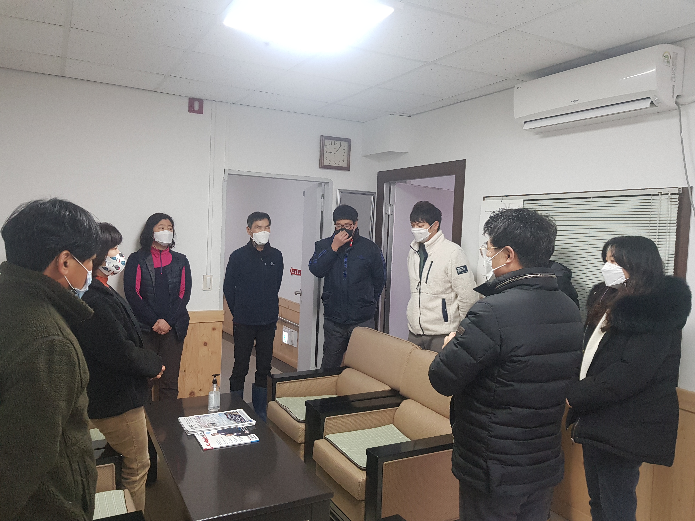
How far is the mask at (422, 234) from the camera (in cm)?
344.0
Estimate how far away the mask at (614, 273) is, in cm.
228.0
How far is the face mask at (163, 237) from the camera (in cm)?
355.0
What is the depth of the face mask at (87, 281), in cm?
139.0
